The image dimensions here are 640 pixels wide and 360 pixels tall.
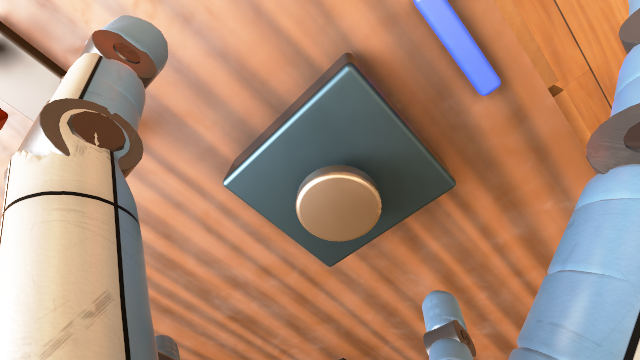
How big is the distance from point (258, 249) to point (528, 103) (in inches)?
12.11

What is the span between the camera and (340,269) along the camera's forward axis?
39.3cm

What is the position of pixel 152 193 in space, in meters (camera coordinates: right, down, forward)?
(-0.177, 0.014, 0.344)

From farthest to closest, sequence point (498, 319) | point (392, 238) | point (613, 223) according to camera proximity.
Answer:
1. point (498, 319)
2. point (392, 238)
3. point (613, 223)

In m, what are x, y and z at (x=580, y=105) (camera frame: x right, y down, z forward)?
(0.904, -0.259, 1.131)

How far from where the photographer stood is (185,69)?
27.5cm

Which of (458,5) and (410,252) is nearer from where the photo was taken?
(458,5)

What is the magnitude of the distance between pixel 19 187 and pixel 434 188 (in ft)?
0.874

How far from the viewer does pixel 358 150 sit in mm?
259

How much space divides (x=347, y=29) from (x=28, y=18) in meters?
0.252

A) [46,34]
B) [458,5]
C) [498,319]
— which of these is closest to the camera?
[458,5]

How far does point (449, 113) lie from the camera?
287 millimetres

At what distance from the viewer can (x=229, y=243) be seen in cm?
37.7

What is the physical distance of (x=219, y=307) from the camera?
439 millimetres

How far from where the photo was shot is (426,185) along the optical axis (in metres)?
0.274

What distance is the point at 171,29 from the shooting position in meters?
0.259

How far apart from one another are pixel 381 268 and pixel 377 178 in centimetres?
16.2

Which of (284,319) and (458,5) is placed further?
(284,319)

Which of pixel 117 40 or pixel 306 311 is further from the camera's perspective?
pixel 306 311

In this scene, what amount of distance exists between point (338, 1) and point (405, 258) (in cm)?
27.7

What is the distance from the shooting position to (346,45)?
0.854 ft

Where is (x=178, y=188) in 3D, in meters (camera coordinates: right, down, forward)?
(-0.147, 0.009, 0.339)

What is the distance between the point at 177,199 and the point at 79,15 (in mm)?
179
